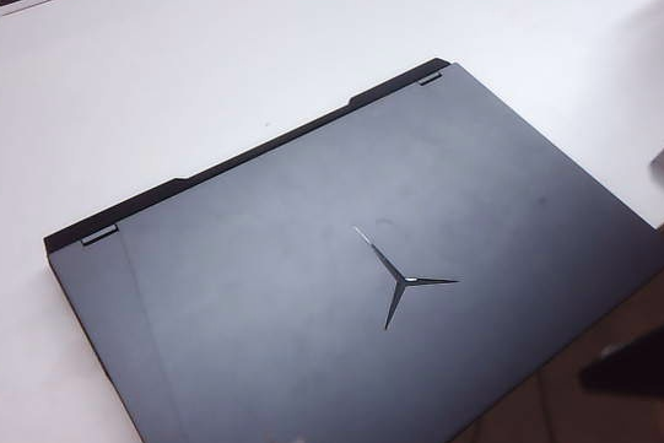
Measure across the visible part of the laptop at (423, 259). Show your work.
True size ≈ 36.3 cm
Endpoints: (129, 410), (588, 175)
Size in pixels = √((588 − 129)² + (410 − 175)²) = 516 px
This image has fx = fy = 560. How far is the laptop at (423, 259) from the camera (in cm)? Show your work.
Distance = focal length × true size ÷ size in pixels = 560 × 36.3 ÷ 516 = 39.4 cm
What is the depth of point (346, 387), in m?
0.33
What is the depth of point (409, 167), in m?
0.43
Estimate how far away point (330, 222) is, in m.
0.40
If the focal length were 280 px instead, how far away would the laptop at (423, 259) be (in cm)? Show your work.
Distance = focal length × true size ÷ size in pixels = 280 × 36.3 ÷ 516 = 19.7 cm
